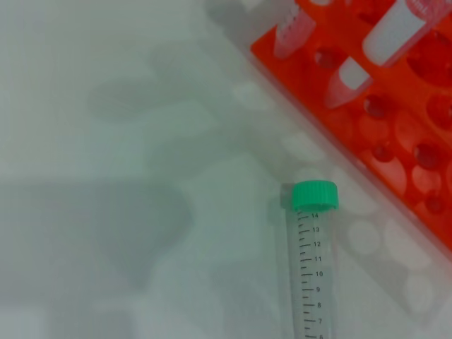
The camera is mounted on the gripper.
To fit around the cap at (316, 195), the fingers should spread 1.9 cm.
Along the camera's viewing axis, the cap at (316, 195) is 18.2 cm out.
